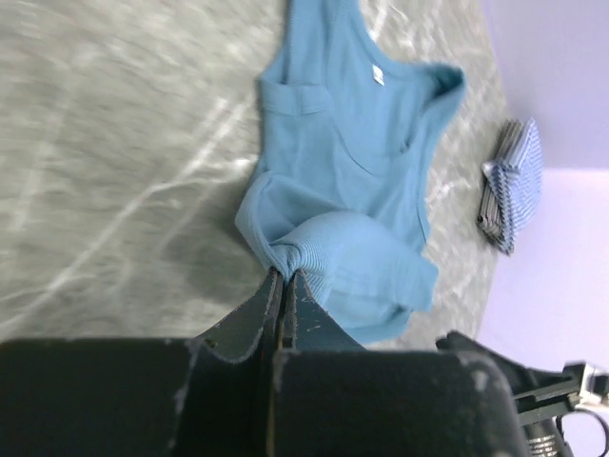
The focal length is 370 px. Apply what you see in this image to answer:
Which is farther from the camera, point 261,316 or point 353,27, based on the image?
point 353,27

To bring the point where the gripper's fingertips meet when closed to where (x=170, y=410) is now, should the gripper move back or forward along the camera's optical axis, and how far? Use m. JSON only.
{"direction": "back", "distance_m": 0.117}

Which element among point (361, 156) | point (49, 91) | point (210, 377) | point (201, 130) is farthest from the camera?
point (361, 156)

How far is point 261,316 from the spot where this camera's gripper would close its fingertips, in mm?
56

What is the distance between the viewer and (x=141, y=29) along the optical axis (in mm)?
202

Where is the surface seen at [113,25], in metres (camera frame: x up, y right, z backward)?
(0.107, -0.099, -0.192)

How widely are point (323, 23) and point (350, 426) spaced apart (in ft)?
1.085

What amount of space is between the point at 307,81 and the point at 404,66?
0.166 meters

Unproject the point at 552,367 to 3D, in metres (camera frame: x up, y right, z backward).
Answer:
(-0.258, 0.473, -0.699)

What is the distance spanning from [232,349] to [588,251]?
0.896m

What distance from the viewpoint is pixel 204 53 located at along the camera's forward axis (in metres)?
0.232

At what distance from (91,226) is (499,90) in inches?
27.93

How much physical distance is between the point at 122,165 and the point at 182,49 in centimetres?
7.9

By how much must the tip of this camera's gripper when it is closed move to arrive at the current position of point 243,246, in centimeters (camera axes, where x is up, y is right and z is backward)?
(0.6, -3.8, -12.7)

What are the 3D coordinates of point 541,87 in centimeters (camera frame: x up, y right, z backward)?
(25.5, 42.4, -65.4)

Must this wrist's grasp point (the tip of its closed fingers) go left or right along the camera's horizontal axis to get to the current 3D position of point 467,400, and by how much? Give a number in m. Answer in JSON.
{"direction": "right", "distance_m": 0.020}

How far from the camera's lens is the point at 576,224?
0.779 metres

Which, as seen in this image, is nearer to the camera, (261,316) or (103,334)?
(261,316)

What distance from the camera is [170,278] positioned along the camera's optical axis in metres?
0.236

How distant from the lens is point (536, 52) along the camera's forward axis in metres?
0.594

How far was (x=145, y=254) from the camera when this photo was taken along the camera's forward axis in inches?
8.71

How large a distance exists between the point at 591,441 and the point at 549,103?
1.958 feet

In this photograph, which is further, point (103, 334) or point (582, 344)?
point (582, 344)

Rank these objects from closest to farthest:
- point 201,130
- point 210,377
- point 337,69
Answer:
point 210,377
point 201,130
point 337,69

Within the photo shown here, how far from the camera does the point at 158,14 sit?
208 mm

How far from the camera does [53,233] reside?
0.184 m

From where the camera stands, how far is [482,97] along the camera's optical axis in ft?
2.010
